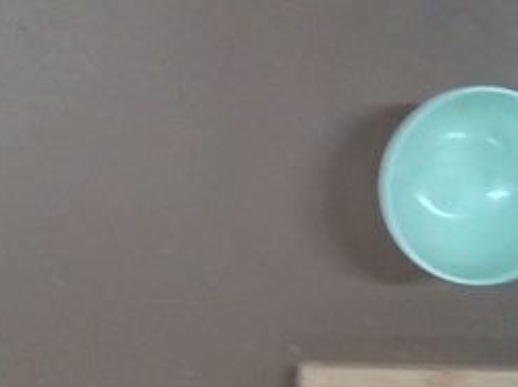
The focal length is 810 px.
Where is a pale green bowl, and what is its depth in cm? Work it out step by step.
Position in the image: (481, 179)
Opposite edges: (481, 86), (481, 284)
Apparent span = 284 - 86 = 198 px
Actual span: about 12.1 cm
Distance = focal length * actual span / apparent span = 810 * 12.1 / 198 = 49.5 cm
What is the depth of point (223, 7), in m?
0.530
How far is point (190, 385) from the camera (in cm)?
55.4
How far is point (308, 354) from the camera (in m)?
0.551
